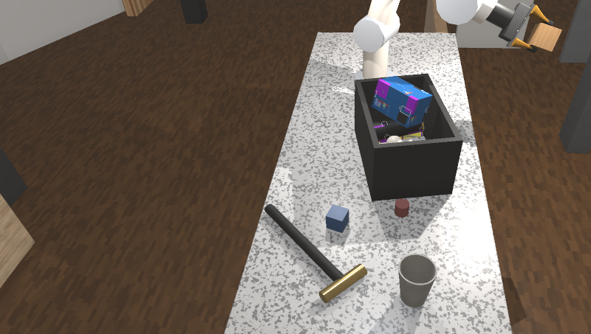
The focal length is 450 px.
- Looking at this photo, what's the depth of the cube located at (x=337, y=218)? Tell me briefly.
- Maybe 103.5 cm.
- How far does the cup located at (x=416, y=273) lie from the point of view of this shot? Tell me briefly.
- 90.7 cm.
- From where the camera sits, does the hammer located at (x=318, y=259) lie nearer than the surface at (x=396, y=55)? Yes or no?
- Yes
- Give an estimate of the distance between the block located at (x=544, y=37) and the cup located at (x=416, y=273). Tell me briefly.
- Approximately 68.5 cm.
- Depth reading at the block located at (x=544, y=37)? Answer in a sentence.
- It's 111.4 cm away.
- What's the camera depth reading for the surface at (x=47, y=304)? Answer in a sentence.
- It's roughly 171.6 cm from the lens.
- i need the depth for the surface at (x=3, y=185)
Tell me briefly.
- 208.7 cm or so.
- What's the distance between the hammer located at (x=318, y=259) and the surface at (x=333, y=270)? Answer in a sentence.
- It's about 4.4 cm.
